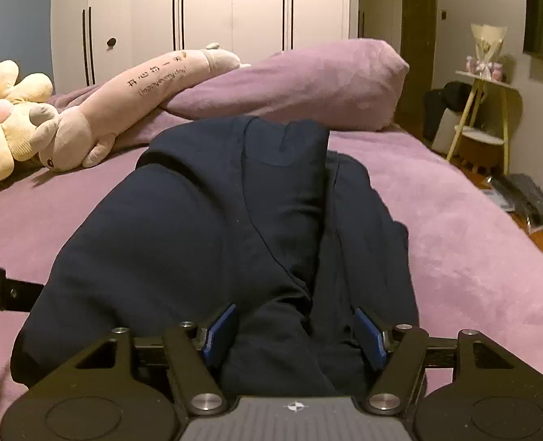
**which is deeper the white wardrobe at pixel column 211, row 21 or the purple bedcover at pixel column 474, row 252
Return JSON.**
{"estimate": "white wardrobe"}

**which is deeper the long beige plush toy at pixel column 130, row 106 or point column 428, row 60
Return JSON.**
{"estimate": "point column 428, row 60"}

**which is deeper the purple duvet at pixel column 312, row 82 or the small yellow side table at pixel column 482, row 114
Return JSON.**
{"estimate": "small yellow side table"}

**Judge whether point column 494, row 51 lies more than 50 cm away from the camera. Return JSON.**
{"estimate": true}

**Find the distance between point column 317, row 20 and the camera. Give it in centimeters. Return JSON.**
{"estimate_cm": 180.0}

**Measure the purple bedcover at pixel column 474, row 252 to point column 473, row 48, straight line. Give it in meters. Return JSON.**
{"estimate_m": 2.507}

